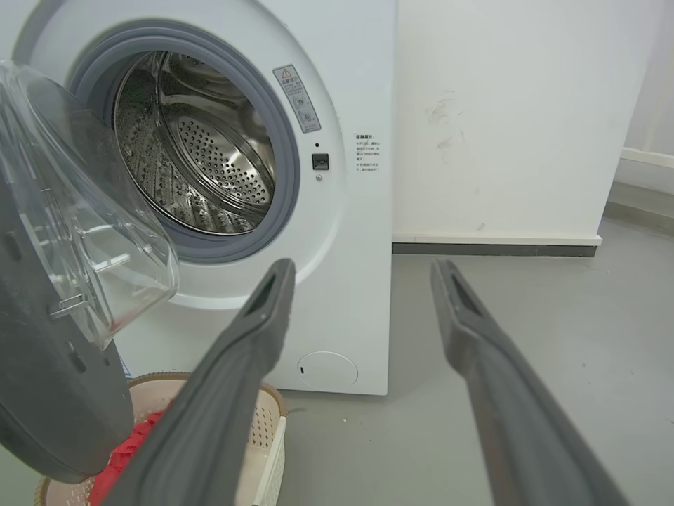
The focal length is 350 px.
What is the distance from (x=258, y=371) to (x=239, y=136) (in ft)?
2.814

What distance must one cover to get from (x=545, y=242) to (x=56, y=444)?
121.2 cm

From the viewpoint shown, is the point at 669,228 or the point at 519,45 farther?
the point at 669,228

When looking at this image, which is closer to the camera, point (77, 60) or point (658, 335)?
point (77, 60)

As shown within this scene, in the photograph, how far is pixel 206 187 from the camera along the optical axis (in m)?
0.928

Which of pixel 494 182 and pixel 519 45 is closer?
pixel 519 45

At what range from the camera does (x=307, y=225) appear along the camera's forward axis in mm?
523

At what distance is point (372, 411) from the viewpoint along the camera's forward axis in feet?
2.238

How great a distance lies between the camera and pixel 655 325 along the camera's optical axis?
32.27 inches

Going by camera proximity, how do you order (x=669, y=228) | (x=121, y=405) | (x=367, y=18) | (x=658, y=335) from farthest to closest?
(x=669, y=228) > (x=658, y=335) > (x=367, y=18) > (x=121, y=405)

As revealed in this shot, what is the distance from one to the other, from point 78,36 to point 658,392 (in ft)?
3.779

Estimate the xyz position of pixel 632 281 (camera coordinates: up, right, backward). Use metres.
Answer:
(-0.085, 0.877, -0.973)

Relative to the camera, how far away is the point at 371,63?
0.387 metres

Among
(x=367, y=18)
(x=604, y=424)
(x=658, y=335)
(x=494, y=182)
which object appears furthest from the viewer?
(x=494, y=182)

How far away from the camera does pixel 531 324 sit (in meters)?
0.859

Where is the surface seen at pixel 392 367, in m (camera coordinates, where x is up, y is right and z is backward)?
(-0.255, 0.122, -0.772)

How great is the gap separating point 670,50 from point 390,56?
153.1 cm

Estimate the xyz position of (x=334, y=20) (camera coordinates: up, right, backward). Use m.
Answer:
(0.251, -0.003, -0.371)

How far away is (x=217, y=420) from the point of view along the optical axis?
2.60 inches

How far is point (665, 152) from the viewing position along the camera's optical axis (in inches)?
52.07

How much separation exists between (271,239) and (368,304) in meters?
0.185

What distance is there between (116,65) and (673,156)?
1872mm

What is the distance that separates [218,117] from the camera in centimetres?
83.8
